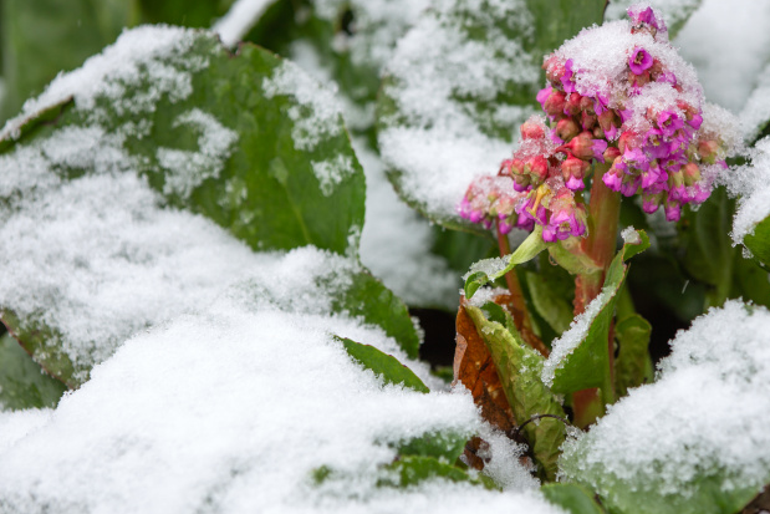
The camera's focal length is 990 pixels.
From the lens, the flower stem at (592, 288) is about 308 millimeters away.
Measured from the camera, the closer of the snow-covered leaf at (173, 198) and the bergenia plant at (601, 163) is the bergenia plant.
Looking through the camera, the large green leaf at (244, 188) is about 364 millimeters away.
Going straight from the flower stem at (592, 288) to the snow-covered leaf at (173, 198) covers 159 millimeters.
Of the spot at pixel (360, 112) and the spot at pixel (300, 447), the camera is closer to the spot at pixel (300, 447).
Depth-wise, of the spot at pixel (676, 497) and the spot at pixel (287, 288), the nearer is the spot at pixel (676, 497).
